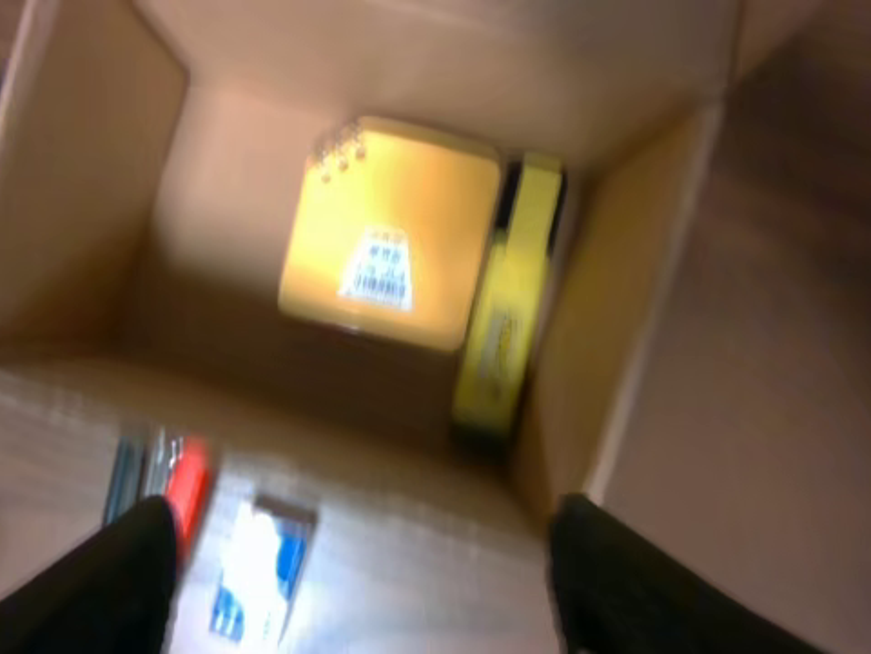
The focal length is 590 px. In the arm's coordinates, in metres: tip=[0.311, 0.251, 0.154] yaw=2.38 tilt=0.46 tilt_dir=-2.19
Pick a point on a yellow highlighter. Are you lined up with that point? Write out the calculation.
Yellow highlighter: at (503, 324)
Spot straight below the gripper: (387, 416)
Offset right in the image: about 0.048 m
Offset up in the image: about 0.040 m
Image right, in the arm's axes = (cos(yaw), sin(yaw)) = (cos(2.38), sin(2.38)) = (-0.724, 0.690)
Image up, in the arm's axes = (-sin(yaw), cos(yaw)) = (-0.690, -0.724)
Move = offset right * image right + offset up * image up = 0.048 * (-0.724, 0.690) + 0.040 * (-0.690, -0.724) = (-0.062, 0.004) m
Goal = tip + move = (0.311, 0.251) + (-0.062, 0.004) = (0.249, 0.255) m
Distance to move = sqrt((-0.062)^2 + 0.004^2) = 0.062 m
Lined up (within 0.02 m)? 0.062 >= 0.02, so no
